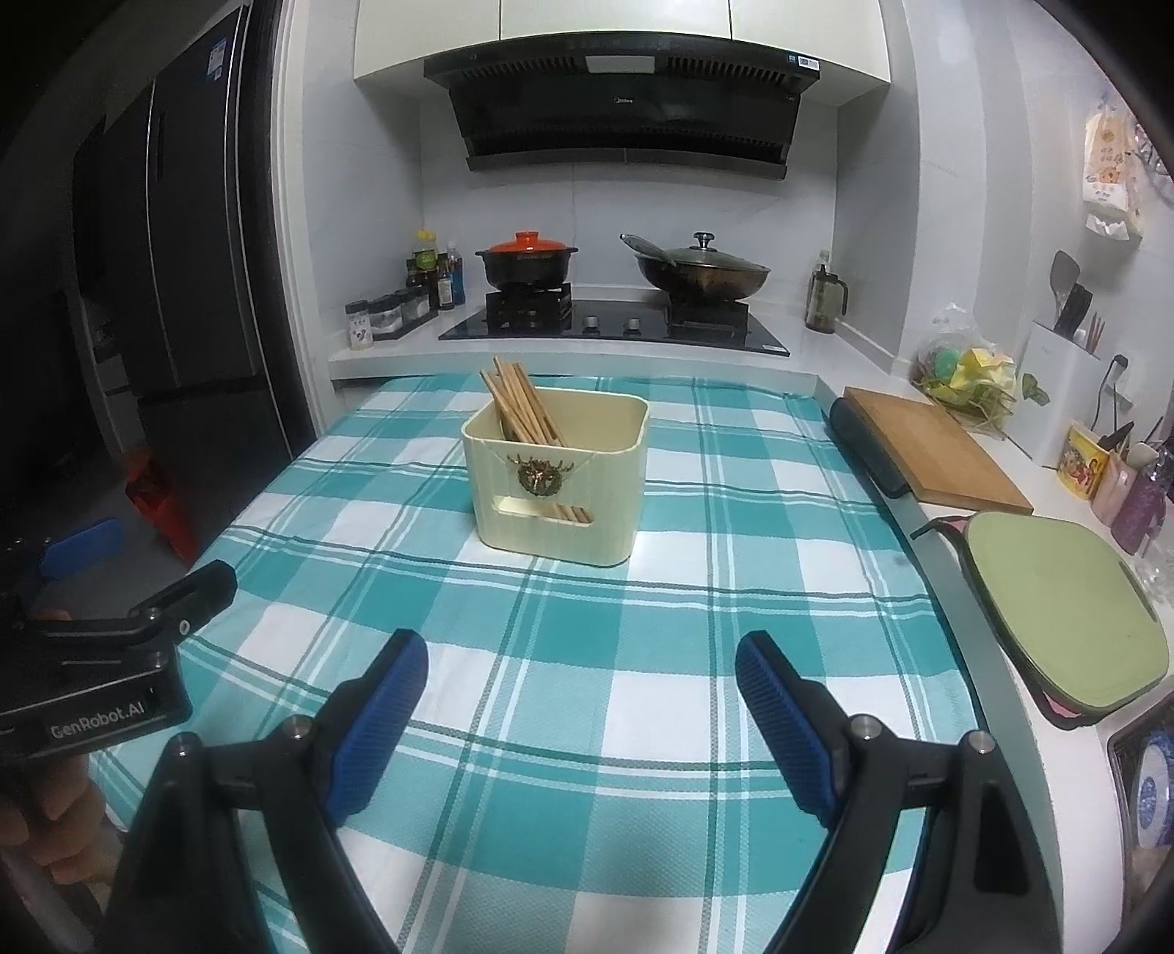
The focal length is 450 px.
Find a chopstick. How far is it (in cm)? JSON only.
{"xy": [523, 415], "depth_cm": 45.1}
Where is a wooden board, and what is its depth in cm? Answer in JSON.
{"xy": [939, 459], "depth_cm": 44.3}
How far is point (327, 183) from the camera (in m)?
0.69
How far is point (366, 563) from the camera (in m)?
0.43
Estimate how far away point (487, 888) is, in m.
0.19
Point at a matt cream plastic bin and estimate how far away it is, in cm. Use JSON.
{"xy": [596, 475], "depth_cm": 36.7}
